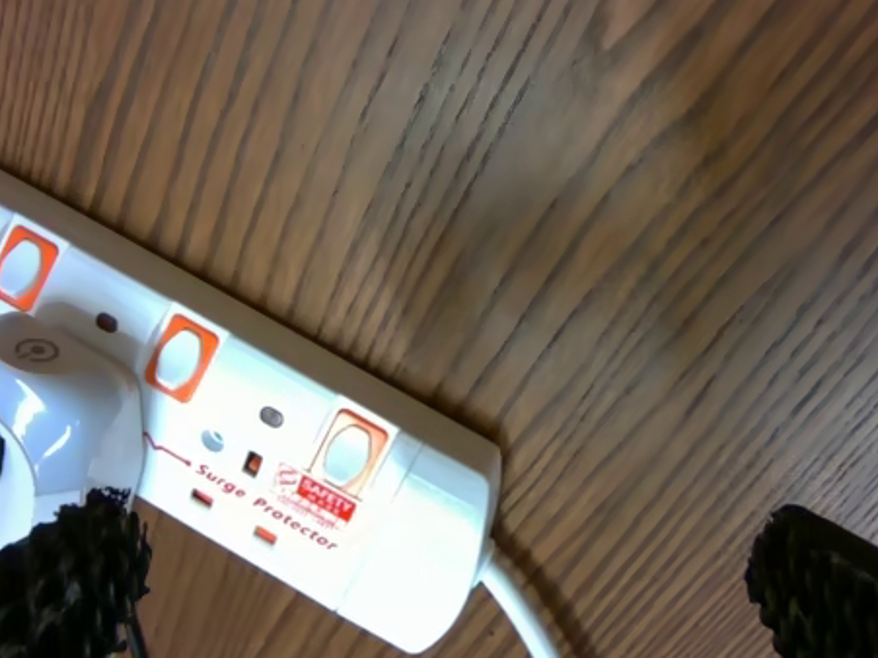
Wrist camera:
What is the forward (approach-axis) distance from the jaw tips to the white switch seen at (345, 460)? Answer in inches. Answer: approximately 2.7in
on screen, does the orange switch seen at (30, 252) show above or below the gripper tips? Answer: above
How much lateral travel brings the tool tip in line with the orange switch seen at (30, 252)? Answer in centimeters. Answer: 12.6cm to the left
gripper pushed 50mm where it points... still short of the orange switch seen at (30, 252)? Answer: yes
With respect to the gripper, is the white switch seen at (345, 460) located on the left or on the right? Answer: left
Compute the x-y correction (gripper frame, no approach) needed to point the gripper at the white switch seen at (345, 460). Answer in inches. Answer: 1.3in to the left and 1.6in down
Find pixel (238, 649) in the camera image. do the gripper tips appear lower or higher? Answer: higher
